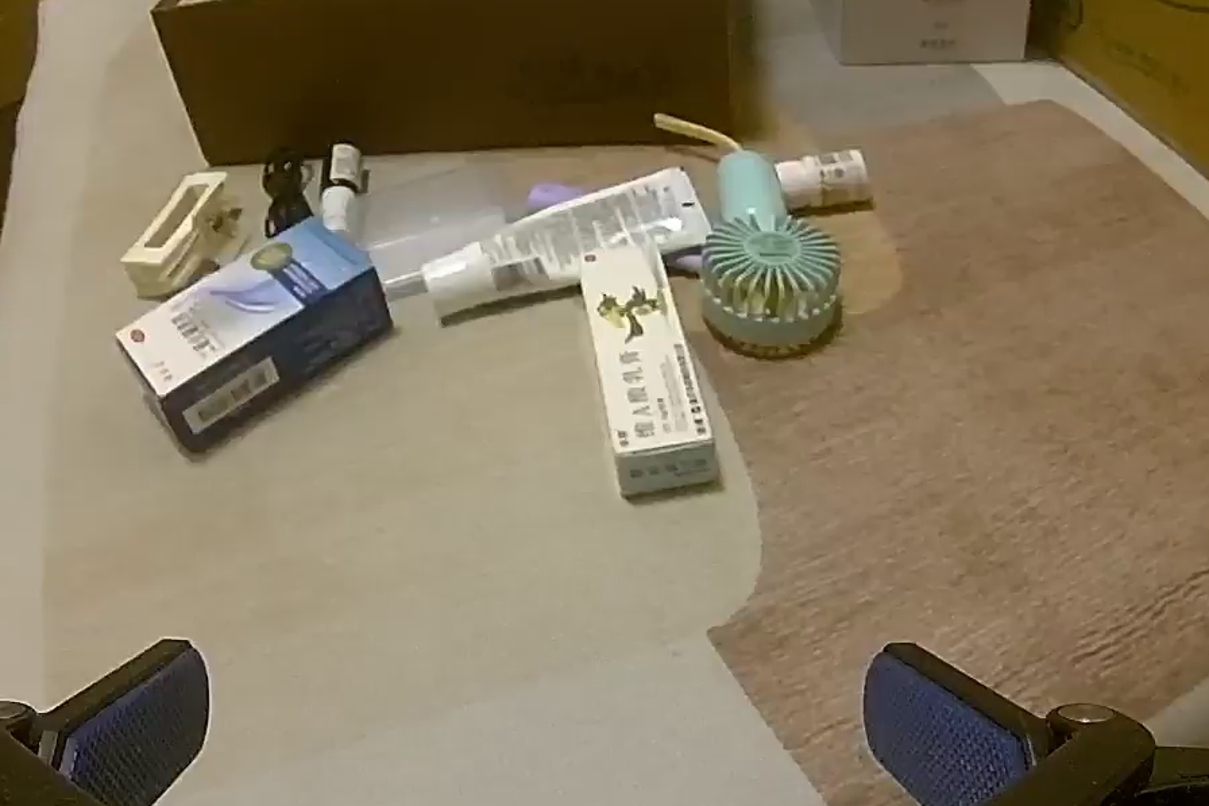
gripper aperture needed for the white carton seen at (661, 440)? 3.9 cm
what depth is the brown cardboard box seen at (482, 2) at 52.1 cm
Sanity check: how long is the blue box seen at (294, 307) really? 11.9 cm
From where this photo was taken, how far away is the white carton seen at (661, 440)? 38.7 cm
